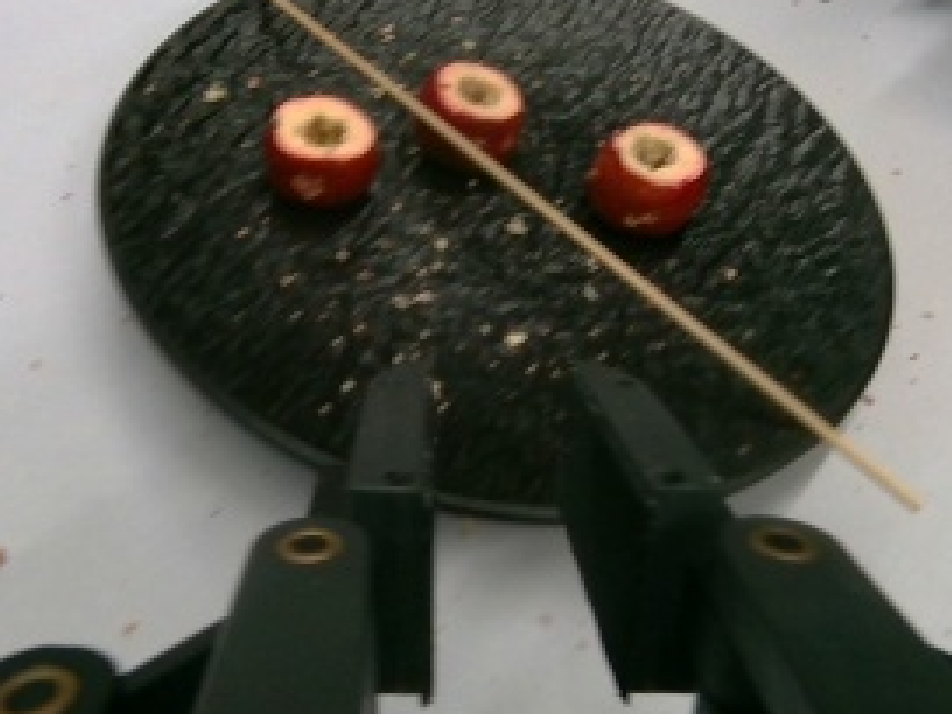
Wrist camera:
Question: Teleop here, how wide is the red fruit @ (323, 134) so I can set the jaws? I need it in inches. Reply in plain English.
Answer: The red fruit @ (323, 134) is approximately 1.1 inches in width.

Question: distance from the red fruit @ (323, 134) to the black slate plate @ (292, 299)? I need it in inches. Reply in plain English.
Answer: The distance separating the red fruit @ (323, 134) and the black slate plate @ (292, 299) is roughly 2.0 inches.

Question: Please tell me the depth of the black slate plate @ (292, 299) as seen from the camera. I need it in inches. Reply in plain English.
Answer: By my estimate, the black slate plate @ (292, 299) is 7.1 inches from the camera.

